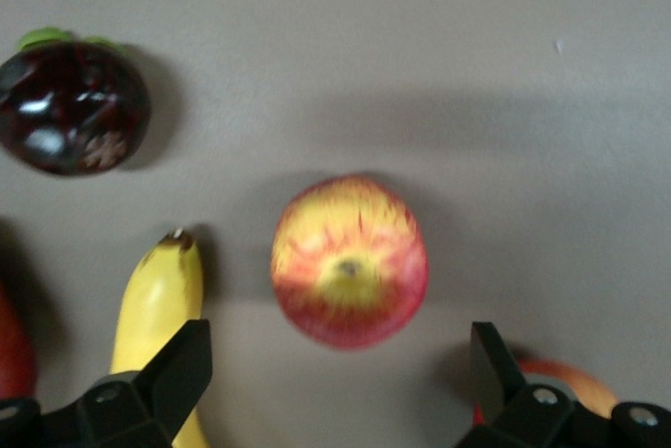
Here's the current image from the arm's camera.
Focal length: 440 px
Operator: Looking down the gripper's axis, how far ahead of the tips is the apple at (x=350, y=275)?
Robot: 1.7 centimetres
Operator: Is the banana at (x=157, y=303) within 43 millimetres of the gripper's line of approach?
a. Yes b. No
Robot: b
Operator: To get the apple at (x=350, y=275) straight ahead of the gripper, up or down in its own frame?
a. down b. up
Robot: b
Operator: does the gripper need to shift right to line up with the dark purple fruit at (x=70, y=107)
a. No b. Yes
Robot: a
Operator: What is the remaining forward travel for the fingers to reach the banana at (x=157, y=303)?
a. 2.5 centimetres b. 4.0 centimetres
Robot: b
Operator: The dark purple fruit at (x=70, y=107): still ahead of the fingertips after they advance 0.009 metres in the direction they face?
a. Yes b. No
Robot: a
